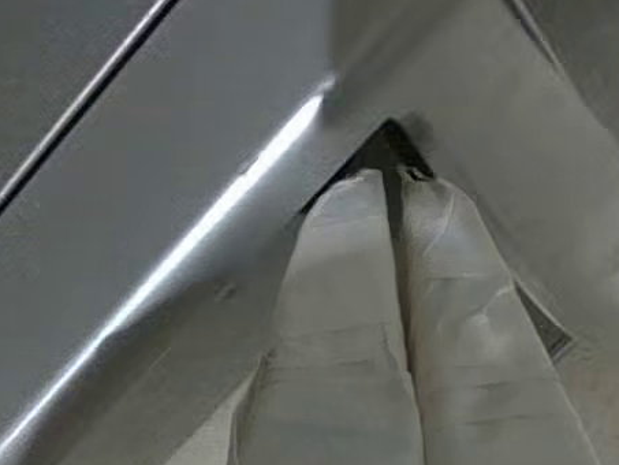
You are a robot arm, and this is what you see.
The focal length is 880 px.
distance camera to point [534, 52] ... 0.117 m.
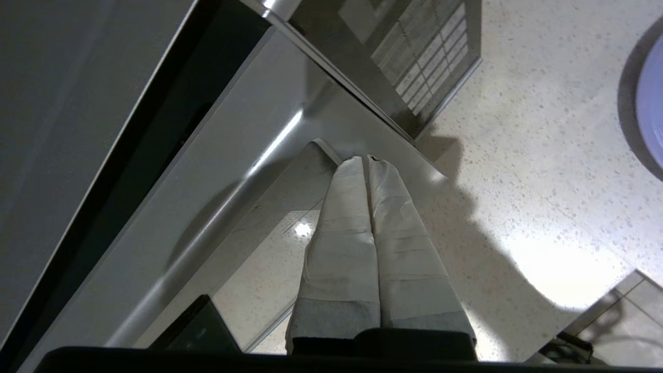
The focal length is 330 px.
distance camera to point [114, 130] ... 0.124 m.
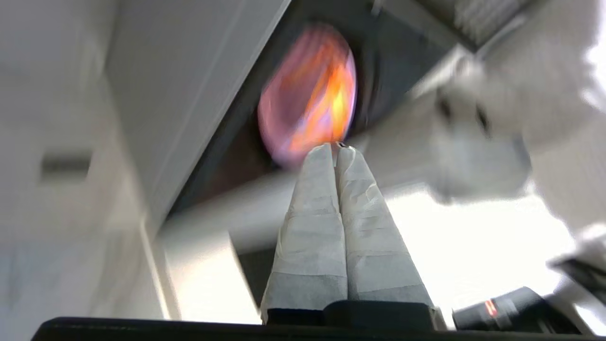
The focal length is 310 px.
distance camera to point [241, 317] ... 0.788 m.
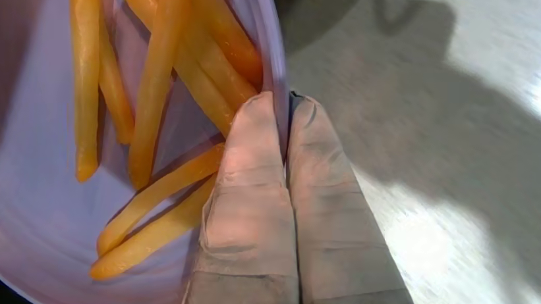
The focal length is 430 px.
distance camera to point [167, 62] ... 0.138 m.
